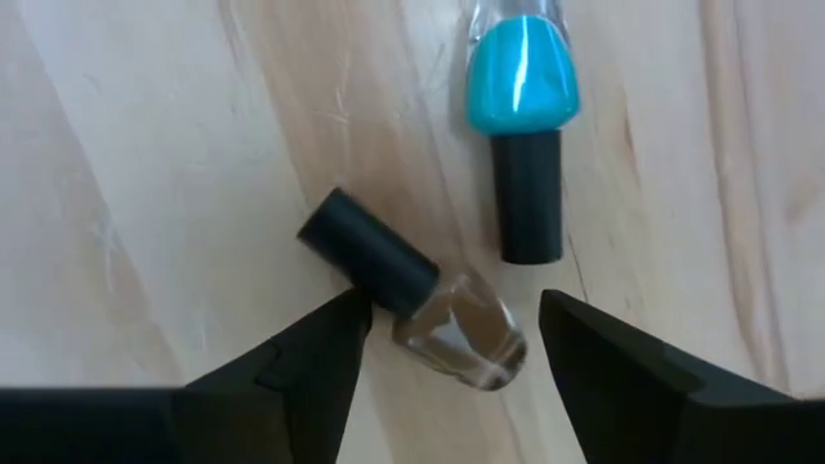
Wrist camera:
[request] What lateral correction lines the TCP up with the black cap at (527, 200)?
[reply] 1.5 centimetres right
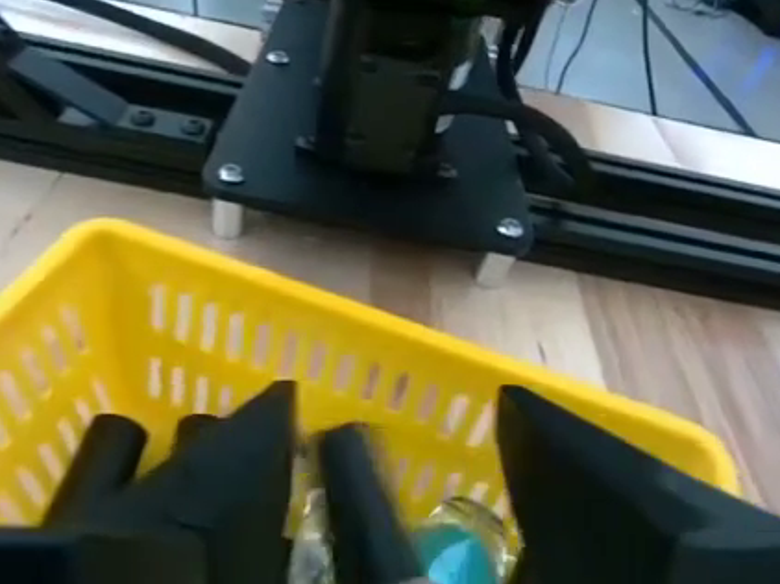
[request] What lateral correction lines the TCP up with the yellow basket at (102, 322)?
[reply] 7.0 centimetres left
